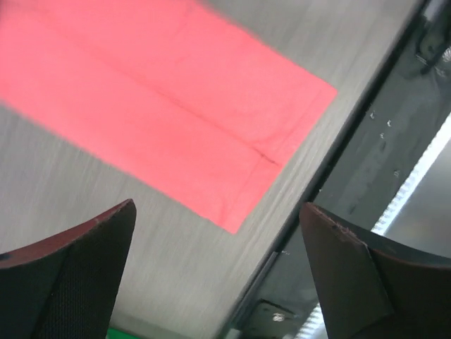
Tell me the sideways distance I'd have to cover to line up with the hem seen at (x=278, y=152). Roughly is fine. 0.08 m right.
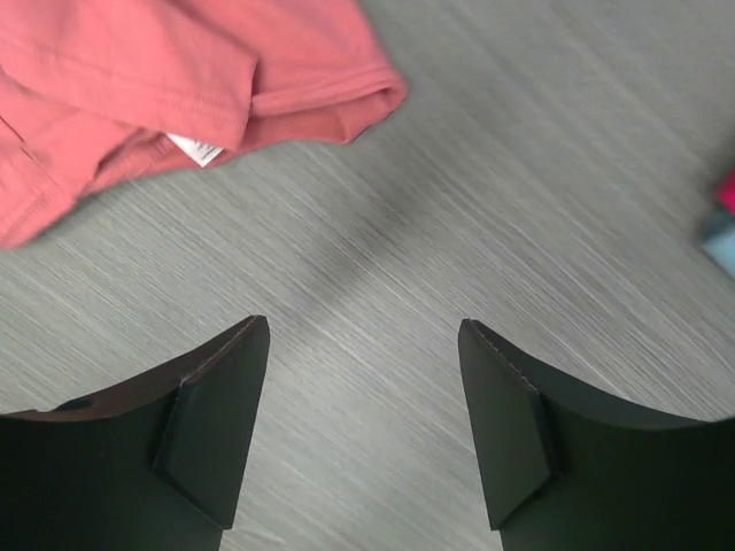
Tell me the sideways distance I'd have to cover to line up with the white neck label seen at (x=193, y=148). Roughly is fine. 0.09 m left.
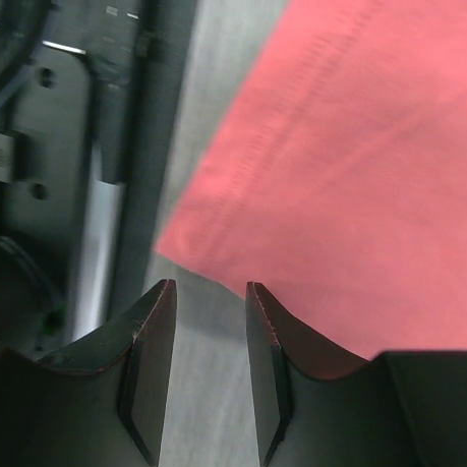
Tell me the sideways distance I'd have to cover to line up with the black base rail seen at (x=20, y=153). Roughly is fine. 0.07 m left.
